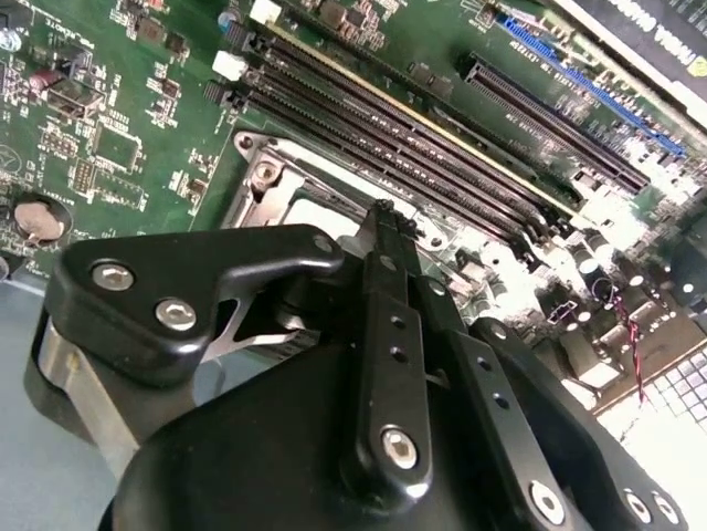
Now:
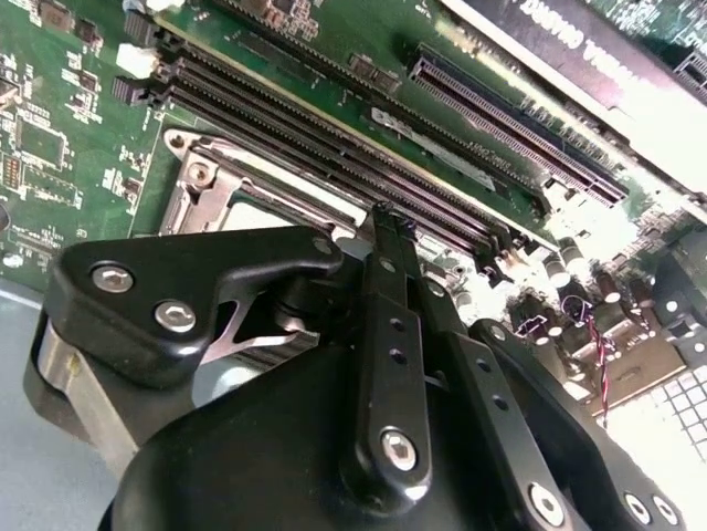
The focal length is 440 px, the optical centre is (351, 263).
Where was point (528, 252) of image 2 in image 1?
[564, 237]
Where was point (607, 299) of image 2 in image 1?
[631, 282]
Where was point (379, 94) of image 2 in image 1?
[433, 97]
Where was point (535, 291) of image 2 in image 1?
[562, 280]
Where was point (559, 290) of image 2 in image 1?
[588, 276]
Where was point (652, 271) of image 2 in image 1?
[668, 257]
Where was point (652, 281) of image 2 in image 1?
[667, 268]
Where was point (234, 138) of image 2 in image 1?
[299, 140]
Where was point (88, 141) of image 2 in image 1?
[161, 144]
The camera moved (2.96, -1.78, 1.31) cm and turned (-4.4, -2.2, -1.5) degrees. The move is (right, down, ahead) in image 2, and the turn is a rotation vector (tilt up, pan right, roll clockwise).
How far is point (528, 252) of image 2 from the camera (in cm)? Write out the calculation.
Same point in image 1: (564, 237)
Lens distortion: small
With the camera's turn undone = (564, 237) rotated by (4.4, 2.2, 1.5) degrees = (588, 208)
Disparity in x = 588 − 528 = 60 px
Pixels from centre = 588 − 351 = 237 px
Depth = (focal length × move right − pixels from centre × move ahead) / disparity = (440 × 2.96 − 237 × 1.31) / 60 = (1302.4 − 310.47) / 60 = 991.93 / 60 = 16.5 cm
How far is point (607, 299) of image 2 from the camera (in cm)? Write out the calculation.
Same point in image 1: (631, 282)
Lens distortion: small
With the camera's turn undone = (631, 282) rotated by (4.4, 2.2, 1.5) degrees = (655, 256)
Disparity in x = 655 − 607 = 48 px
Pixels from centre = 655 − 351 = 304 px
Depth = (focal length × move right − pixels from centre × move ahead) / disparity = (440 × 2.96 − 304 × 1.31) / 48 = (1302.4 − 398.24) / 48 = 904.16 / 48 = 18.8 cm
